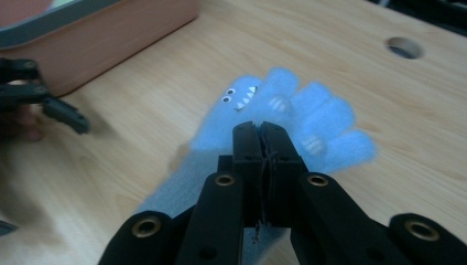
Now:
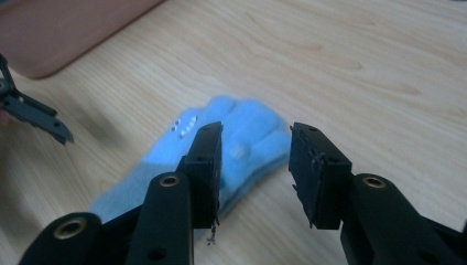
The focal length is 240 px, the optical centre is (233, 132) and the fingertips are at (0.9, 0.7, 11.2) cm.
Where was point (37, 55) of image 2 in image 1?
[58, 77]
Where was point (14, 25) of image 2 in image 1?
[45, 53]
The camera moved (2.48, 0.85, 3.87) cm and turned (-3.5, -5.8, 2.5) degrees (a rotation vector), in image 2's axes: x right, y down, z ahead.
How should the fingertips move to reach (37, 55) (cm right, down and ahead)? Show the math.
Same point in image 1: (58, 77)
Lens distortion: small
Corrected for the turn = (58, 77) rotated by (3.5, 5.8, -2.5) degrees = (88, 72)
Shift in x = 88 - 37 = 51 px
Pixels from centre = 88 - 233 = -145 px
Depth = (focal length · move right - pixels from centre · move ahead) / shift = (240 · 2.48 - (-145) · 3.87) / 51 = (595.2 - (-561.15)) / 51 = 1156.35 / 51 = 22.7 cm
Right of the camera = (x - centre x) · depth / focal length = (37 - 233) · 22.7 / 240 = -18.5 cm
Down from the camera = (y - centre y) · depth / focal length = (55 - 132) · 22.7 / 240 = -7.3 cm
Offset = (right, down, depth) - fingertips = (-18.5, -7.3, 22.7) - (0.9, 0.7, 11.2) = (-19.4, -8.0, 11.5) cm
Between the fingers? no
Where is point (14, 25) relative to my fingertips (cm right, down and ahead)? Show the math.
Same point in image 1: (45, 53)
Lens distortion: small
Corrected for the turn = (45, 53) rotated by (3.5, 5.8, -2.5) degrees = (75, 50)
Shift in x = 75 - 14 = 61 px
Pixels from centre = 75 - 233 = -158 px
Depth = (focal length · move right - pixels from centre · move ahead) / shift = (240 · 2.48 - (-158) · 3.87) / 61 = (595.2 - (-611.46)) / 61 = 1206.66 / 61 = 19.8 cm
Right of the camera = (x - centre x) · depth / focal length = (14 - 233) · 19.8 / 240 = -18.1 cm
Down from the camera = (y - centre y) · depth / focal length = (25 - 132) · 19.8 / 240 = -8.8 cm
Offset = (right, down, depth) - fingertips = (-18.1, -8.8, 19.8) - (0.9, 0.7, 11.2) = (-19.0, -9.5, 8.6) cm
Between the fingers? no
